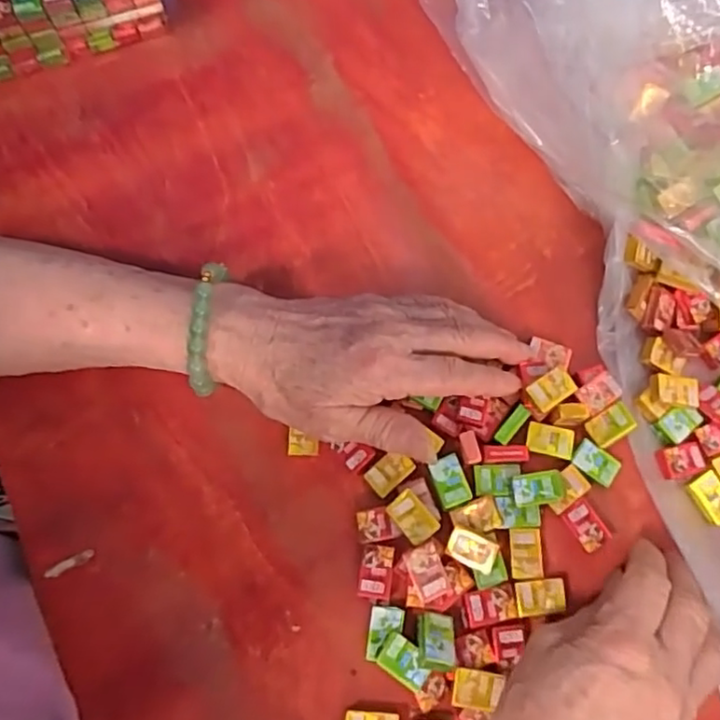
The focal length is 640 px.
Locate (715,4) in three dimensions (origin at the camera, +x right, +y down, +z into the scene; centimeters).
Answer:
(19.2, -19.3, 31.4)

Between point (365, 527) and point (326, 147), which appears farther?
point (326, 147)

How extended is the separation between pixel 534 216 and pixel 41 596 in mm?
348

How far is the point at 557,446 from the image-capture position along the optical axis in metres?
0.350

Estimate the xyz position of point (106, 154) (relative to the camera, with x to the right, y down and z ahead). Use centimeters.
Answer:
(-16.2, -13.4, 41.5)

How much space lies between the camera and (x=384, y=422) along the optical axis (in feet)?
1.078

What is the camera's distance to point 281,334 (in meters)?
0.331

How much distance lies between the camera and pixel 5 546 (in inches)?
14.12

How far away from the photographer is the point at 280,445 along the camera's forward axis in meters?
0.361

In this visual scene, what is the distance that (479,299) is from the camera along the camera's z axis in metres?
0.386

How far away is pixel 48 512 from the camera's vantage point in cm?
35.8

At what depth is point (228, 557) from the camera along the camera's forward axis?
35.0 centimetres

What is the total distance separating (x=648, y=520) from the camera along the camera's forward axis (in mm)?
343

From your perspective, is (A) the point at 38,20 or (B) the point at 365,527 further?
(A) the point at 38,20

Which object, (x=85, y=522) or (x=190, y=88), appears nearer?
(x=85, y=522)

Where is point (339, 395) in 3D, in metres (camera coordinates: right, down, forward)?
(-0.010, 0.017, 0.320)

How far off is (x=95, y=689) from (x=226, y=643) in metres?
0.063

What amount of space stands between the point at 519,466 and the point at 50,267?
26.8 cm

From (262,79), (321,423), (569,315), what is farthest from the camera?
(262,79)

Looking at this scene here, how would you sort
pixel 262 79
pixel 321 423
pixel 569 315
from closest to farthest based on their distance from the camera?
pixel 321 423
pixel 569 315
pixel 262 79

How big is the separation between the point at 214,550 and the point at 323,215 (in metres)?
0.204

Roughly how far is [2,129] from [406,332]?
30.2 cm

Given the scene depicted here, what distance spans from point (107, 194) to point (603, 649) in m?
0.371
